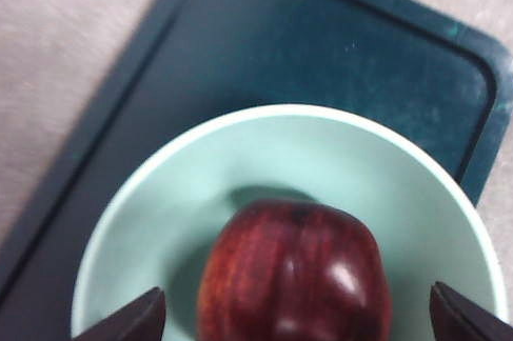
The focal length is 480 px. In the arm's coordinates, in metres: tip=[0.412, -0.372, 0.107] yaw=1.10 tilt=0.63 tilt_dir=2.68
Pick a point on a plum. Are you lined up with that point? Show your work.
Plum: pixel (294, 300)
Where the gripper would land, going straight down: (303, 301)
Error right in the image ≈ -0.002 m
Error up in the image ≈ 0.000 m
Image right, in the arm's axes = (cos(yaw), sin(yaw)) = (cos(1.10), sin(1.10)) = (0.454, 0.891)
Image up, in the arm's axes = (-sin(yaw), cos(yaw)) = (-0.891, 0.454)
Move = error right × image right + error up × image up = -0.002 × (0.454, 0.891) + 0.000 × (-0.891, 0.454) = (-0.001, -0.002) m
New position = tip + move = (0.412, -0.372) + (-0.001, -0.002) = (0.411, -0.374) m
Distance to move = √((-0.001)² + (-0.002)²) = 0.002 m
Lined up (within 0.02 m)? 0.002 < 0.02, so yes
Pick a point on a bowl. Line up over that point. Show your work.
Bowl: pixel (135, 235)
Where the gripper would land, going straight down: (303, 301)
Error right in the image ≈ -0.055 m
Error up in the image ≈ 0.022 m
Image right, in the arm's axes = (cos(yaw), sin(yaw)) = (cos(1.10), sin(1.10)) = (0.454, 0.891)
Image up, in the arm's axes = (-sin(yaw), cos(yaw)) = (-0.891, 0.454)
Move = error right × image right + error up × image up = -0.055 × (0.454, 0.891) + 0.022 × (-0.891, 0.454) = (-0.045, -0.039) m
New position = tip + move = (0.412, -0.372) + (-0.045, -0.039) = (0.367, -0.411) m
Distance to move = √((-0.045)² + (-0.039)²) = 0.060 m
Already lined up (within 0.02 m)? 0.060 ≥ 0.02, so no
